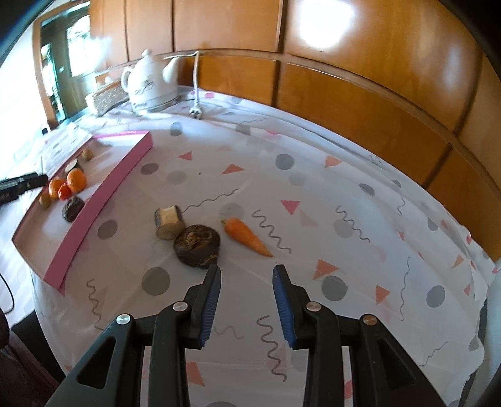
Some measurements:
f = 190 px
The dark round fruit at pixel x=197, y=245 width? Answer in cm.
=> 4.7
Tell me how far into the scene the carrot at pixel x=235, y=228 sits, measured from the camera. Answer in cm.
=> 20.6
